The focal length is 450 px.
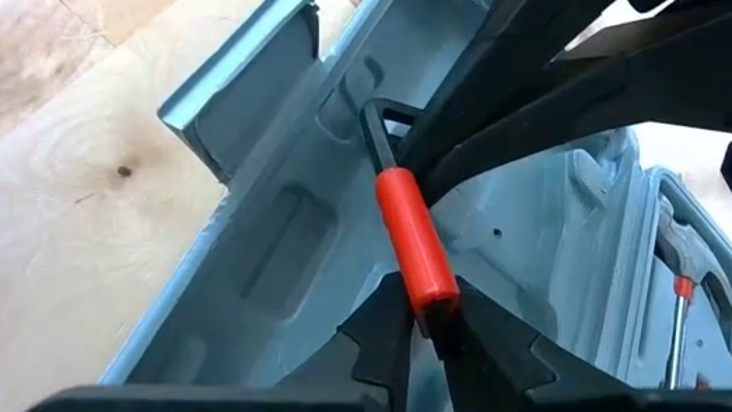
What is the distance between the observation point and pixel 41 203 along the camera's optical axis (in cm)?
9.9

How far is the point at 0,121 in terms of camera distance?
0.099 m

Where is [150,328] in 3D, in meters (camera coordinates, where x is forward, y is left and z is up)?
(0.095, 0.045, -0.026)

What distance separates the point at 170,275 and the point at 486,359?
0.078 metres

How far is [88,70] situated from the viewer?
11.0 centimetres

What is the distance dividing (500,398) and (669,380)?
0.534ft

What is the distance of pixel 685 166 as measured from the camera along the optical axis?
262 millimetres

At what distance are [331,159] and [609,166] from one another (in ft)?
0.443

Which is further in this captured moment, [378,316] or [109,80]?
[109,80]

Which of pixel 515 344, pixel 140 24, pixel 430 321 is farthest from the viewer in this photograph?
pixel 140 24

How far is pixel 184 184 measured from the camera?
0.379 ft

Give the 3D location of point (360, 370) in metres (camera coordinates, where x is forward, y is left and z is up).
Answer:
(0.062, 0.001, -0.023)

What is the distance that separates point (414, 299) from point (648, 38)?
0.073 metres

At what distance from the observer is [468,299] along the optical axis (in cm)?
8.9

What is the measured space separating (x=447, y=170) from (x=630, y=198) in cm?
12.6

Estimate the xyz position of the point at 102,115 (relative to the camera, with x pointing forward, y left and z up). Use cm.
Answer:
(10.9, 6.2, 2.1)

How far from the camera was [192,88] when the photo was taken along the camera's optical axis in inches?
3.71

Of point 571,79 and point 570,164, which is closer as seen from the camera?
point 571,79

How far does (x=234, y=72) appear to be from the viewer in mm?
96

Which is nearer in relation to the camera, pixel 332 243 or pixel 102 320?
pixel 102 320

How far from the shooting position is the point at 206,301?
0.340ft

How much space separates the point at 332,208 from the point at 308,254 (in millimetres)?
15

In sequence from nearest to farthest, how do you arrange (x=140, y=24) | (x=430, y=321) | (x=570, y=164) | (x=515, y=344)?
(x=515, y=344)
(x=430, y=321)
(x=140, y=24)
(x=570, y=164)
